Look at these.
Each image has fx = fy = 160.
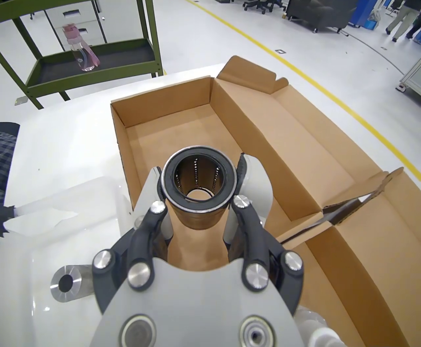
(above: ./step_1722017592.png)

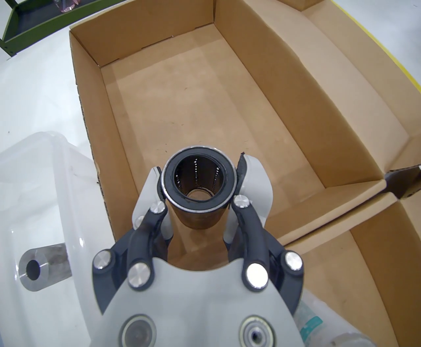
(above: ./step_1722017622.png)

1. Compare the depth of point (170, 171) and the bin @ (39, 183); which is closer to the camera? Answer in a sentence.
That's point (170, 171).
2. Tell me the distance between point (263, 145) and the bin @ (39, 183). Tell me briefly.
Roughly 0.268 metres in a straight line.
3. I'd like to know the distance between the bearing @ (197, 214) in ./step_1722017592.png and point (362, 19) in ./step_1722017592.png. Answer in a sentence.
It's about 4.549 metres.
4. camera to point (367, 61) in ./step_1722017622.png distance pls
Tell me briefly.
Estimated at 0.232 metres.
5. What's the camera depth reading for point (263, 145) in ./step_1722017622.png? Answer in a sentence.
That's 0.191 metres.
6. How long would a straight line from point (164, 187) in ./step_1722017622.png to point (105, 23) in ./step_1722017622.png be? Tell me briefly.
About 0.245 metres apart.
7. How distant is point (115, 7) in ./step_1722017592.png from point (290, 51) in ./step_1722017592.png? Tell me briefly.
About 1.862 metres.
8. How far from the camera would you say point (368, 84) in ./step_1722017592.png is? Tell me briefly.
About 1.522 metres.
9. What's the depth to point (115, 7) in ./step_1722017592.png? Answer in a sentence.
I'd estimate 1.166 metres.
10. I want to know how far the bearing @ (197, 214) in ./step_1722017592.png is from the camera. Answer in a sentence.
That's 0.098 metres.
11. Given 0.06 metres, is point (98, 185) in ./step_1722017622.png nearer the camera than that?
nope
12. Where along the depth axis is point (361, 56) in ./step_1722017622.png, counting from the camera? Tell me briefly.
Roughly 0.235 metres from the viewpoint.
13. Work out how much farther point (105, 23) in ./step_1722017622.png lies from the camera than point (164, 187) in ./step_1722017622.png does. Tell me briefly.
Roughly 0.089 metres.
